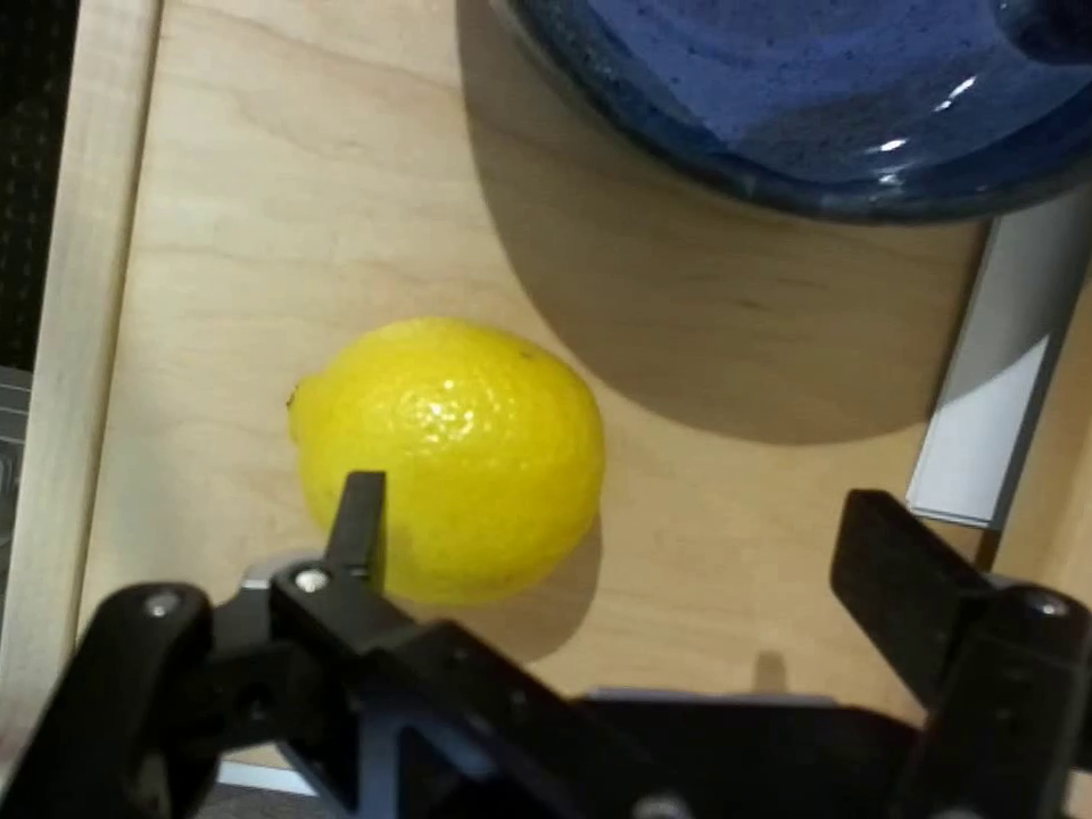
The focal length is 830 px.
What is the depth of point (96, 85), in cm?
21.1
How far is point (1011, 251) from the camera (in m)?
0.232
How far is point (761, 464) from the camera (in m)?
0.245
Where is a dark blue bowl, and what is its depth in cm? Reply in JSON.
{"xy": [850, 109], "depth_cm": 19.8}
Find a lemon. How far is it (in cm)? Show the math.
Pixel: (446, 405)
Opposite edges: (347, 347), (560, 560)
Apparent span = sqrt((560 - 347)^2 + (560 - 347)^2) = 301 px
True span: about 7.0 cm
Depth = focal length * true span / apparent span = 830 * 7.0 / 301 = 19.3 cm
